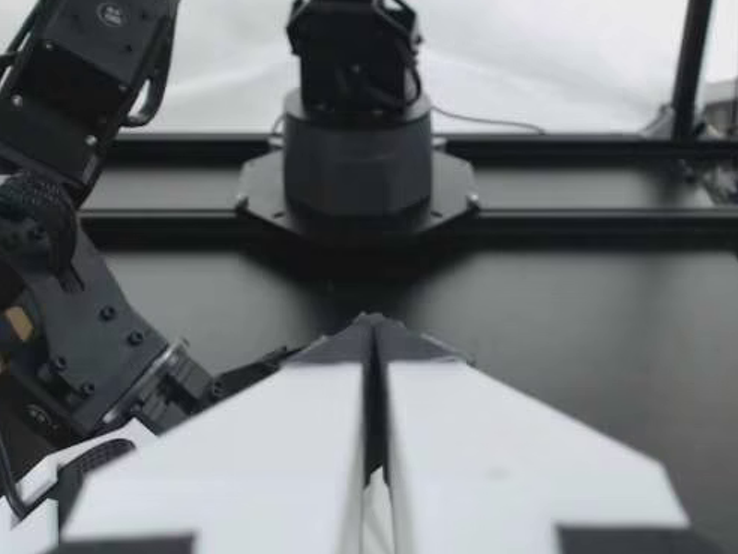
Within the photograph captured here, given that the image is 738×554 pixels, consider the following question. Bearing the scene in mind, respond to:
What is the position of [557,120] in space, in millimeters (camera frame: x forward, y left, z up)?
(963, -189, 157)

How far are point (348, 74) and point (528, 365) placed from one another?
24.2cm

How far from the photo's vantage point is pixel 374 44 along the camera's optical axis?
2.158 ft

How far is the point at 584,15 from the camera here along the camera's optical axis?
0.98 m

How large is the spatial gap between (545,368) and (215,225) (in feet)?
0.98

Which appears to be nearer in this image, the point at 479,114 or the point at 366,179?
the point at 366,179

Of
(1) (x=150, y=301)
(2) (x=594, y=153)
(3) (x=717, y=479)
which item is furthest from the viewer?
(2) (x=594, y=153)

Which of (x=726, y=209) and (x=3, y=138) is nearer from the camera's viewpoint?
(x=3, y=138)

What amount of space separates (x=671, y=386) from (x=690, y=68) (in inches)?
15.75

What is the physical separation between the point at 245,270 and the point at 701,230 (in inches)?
14.26

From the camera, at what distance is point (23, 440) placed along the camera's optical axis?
555mm

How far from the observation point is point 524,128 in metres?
0.95

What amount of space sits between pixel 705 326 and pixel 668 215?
0.454ft

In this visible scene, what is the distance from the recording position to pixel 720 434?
55.3 cm

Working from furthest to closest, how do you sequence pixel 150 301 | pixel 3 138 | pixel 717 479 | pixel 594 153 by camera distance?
pixel 594 153
pixel 150 301
pixel 717 479
pixel 3 138

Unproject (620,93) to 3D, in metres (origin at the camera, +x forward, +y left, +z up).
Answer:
(0.982, -0.258, 0.188)

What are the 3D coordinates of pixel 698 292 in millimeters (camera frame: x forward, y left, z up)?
(688, -238, -11)

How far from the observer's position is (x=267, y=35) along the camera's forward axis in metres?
1.05

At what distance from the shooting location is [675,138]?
89.7 centimetres

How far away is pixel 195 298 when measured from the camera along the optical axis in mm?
688

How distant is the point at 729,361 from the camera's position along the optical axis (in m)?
0.61

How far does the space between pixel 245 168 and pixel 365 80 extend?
0.18m
